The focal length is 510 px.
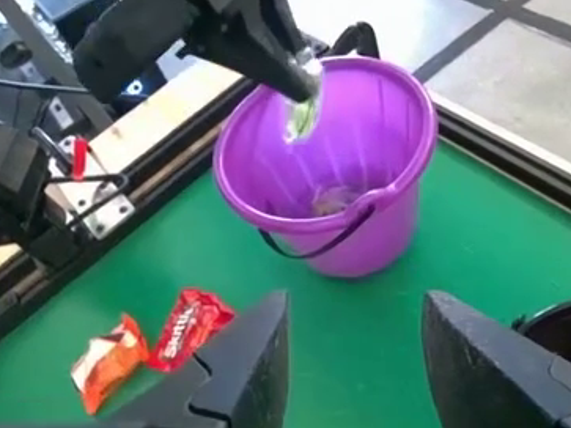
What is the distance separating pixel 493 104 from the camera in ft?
5.270

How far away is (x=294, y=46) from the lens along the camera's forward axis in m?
0.309

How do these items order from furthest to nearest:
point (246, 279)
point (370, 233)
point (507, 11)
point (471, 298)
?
point (507, 11) → point (246, 279) → point (471, 298) → point (370, 233)

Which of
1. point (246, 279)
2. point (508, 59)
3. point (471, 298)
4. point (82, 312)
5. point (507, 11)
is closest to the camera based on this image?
point (471, 298)

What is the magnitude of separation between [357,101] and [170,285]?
0.253 m

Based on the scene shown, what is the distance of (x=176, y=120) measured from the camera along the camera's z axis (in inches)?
26.00

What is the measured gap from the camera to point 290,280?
1.548 ft

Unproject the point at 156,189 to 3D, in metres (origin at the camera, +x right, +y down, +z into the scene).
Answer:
(-0.141, -0.027, 0.579)

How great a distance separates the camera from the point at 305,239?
353mm

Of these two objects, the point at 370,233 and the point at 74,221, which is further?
the point at 74,221

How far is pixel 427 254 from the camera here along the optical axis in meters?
0.444

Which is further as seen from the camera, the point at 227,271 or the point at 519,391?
the point at 227,271

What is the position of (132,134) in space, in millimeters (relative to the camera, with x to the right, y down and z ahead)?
(-193, -101, 672)

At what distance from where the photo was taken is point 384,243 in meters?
0.398

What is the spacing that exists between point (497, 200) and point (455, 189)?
0.132 ft

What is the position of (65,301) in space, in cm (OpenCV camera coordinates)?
(-22.8, 9.1, 54.5)

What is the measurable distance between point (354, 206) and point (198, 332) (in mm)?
207

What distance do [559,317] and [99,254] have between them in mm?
455

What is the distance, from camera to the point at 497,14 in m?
1.849

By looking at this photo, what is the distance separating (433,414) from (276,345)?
32.8cm

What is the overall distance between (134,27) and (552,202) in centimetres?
36.6

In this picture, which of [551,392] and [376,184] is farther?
[376,184]

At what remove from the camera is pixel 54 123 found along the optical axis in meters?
1.709
